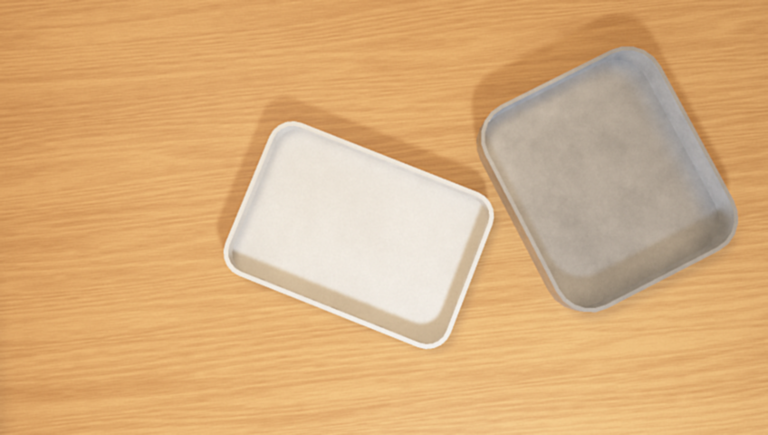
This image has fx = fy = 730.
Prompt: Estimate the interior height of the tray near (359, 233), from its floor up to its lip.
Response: 2.9 cm

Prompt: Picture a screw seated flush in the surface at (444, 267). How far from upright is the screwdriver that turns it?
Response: 0°

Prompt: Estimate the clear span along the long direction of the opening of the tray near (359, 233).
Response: 31.0 cm

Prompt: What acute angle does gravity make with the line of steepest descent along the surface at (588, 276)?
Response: 90°

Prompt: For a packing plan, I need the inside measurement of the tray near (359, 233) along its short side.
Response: 20.9 cm

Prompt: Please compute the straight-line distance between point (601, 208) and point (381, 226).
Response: 30.6 cm

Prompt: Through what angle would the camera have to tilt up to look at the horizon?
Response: 85°

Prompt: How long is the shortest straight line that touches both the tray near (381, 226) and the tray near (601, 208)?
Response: 2.1 cm

